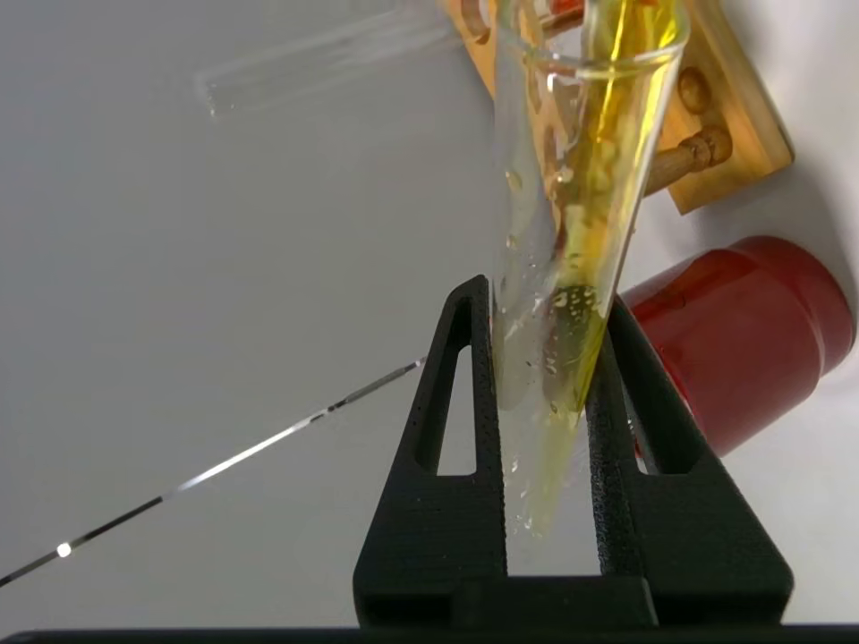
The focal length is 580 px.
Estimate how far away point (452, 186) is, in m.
0.429
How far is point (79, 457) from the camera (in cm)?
35.9
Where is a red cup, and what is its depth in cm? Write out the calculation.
Pixel: (744, 316)
Opposite edges: (707, 252), (797, 404)
Size in the image = sqrt((797 - 707)^2 + (404 - 252)^2) = 177 px
Actual size ≈ 7.2 cm
Distance = focal length * actual size / size in the image = 580 * 7.2 / 177 = 23.6 cm
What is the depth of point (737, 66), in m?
0.222
